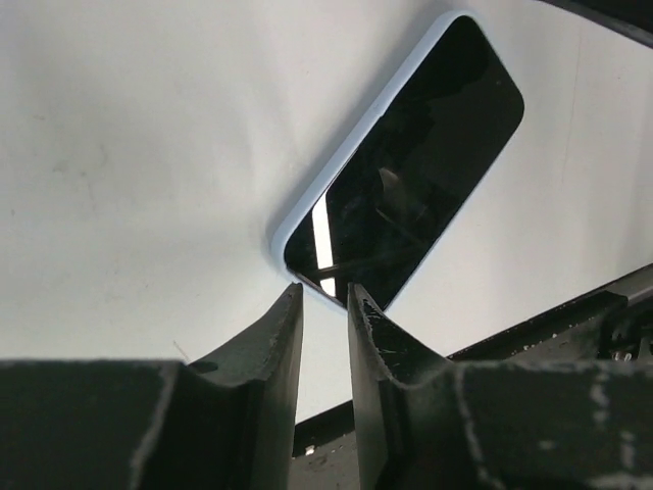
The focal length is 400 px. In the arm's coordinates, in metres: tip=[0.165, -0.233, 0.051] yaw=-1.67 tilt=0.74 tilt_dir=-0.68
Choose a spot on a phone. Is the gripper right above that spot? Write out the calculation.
Phone: at (382, 201)
Spot straight below the gripper: (288, 264)
Offset right in the picture ≈ 0.049 m
Offset up in the picture ≈ 0.024 m
Picture right, in the arm's axes = (cos(yaw), sin(yaw)) = (cos(-1.67), sin(-1.67)) = (-0.099, -0.995)
Picture up, in the arm's axes = (-sin(yaw), cos(yaw)) = (0.995, -0.099)
Move = offset right · picture right + offset up · picture up = 0.049 · (-0.099, -0.995) + 0.024 · (0.995, -0.099) = (0.019, -0.051) m
Target = tip + move = (0.165, -0.233) + (0.019, -0.051) = (0.184, -0.284) m
Length of the move = √(0.019² + (-0.051)²) = 0.054 m
Lined up (within 0.02 m)? 0.054 ≥ 0.02, so no
